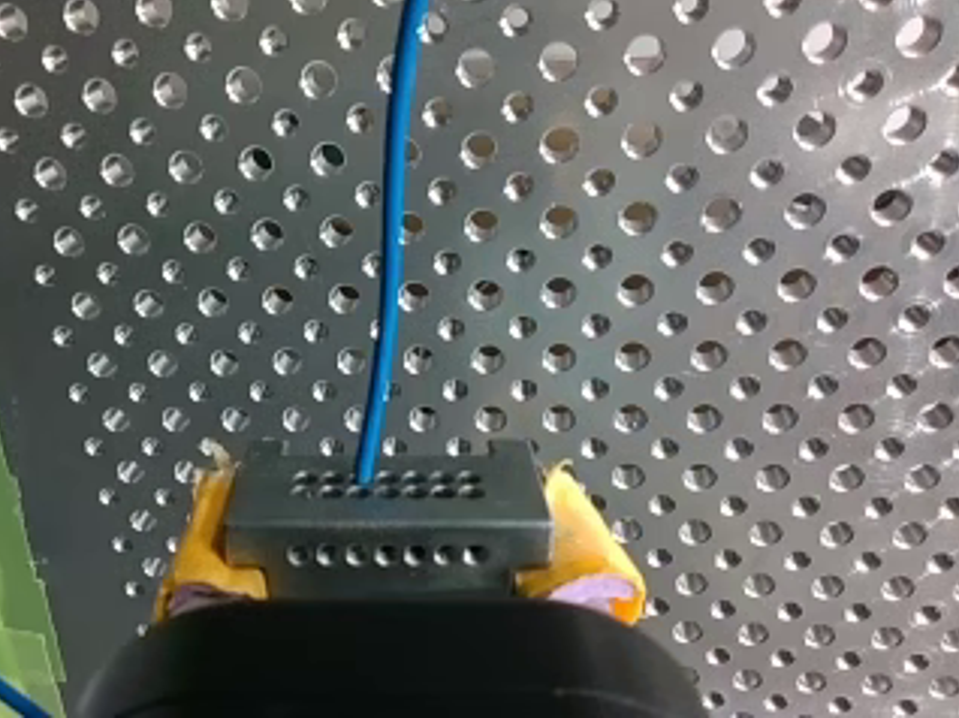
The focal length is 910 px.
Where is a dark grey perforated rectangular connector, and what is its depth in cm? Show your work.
Location: (426, 532)
Edge pixels: (227, 518), (550, 518)
Size in the image = 550 - 227 = 323 px
True size ≈ 4.1 cm
Distance from the camera = focal length × true size / size in the image = 910 × 4.1 / 323 = 11.6 cm
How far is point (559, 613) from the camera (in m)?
0.081
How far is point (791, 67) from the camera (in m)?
0.214
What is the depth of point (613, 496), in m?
0.278
